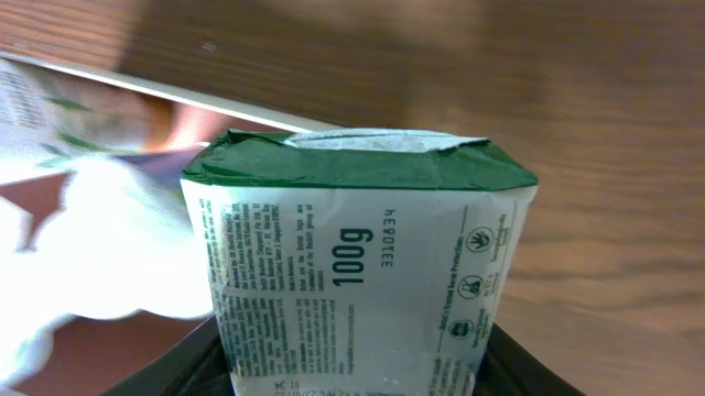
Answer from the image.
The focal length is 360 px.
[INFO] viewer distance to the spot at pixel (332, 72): 21.9 cm
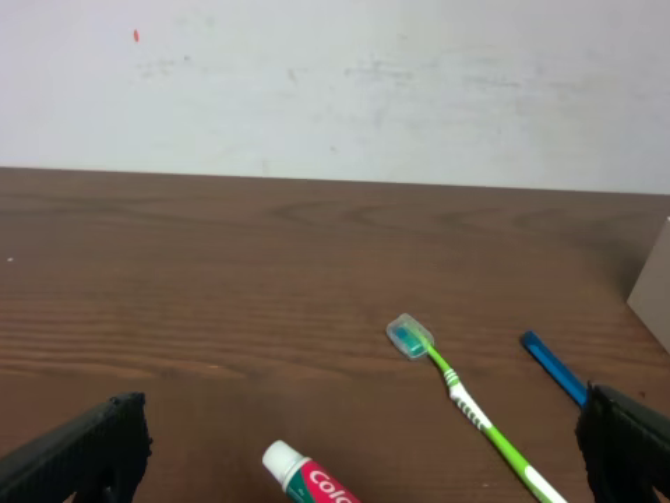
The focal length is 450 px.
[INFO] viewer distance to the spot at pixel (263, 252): 45.5 cm
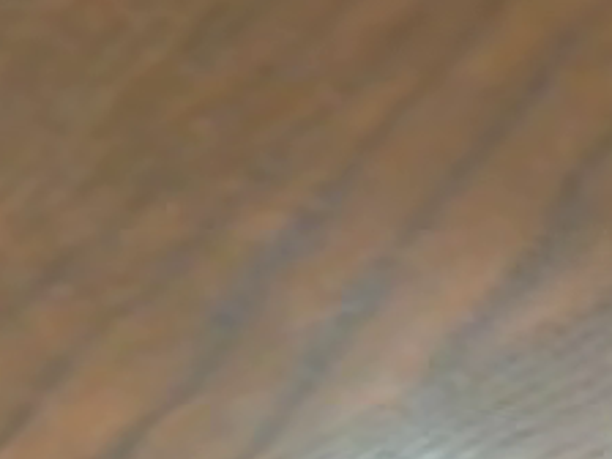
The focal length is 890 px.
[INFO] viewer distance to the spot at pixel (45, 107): 21.2 cm
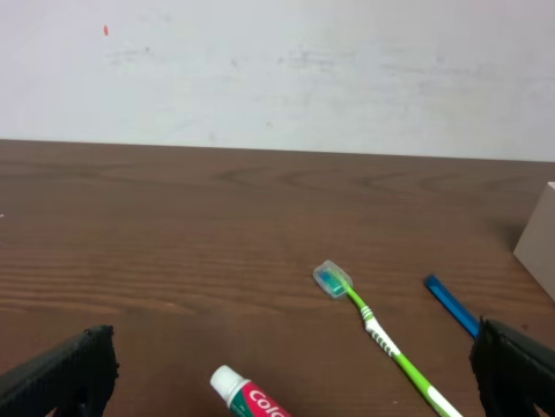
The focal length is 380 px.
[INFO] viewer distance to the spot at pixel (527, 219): 47.9 cm
